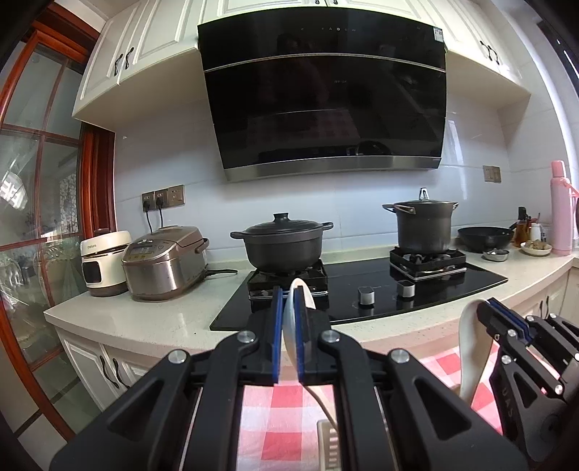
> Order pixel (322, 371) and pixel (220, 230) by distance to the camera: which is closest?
Pixel (322, 371)
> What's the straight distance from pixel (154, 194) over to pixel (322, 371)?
Approximately 112.7 centimeters
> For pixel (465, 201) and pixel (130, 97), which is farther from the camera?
Pixel (465, 201)
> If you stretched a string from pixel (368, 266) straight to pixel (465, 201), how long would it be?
Approximately 69.9 centimeters
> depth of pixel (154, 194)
Approximately 93.9 centimeters
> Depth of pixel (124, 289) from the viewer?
Approximately 68.8 centimeters
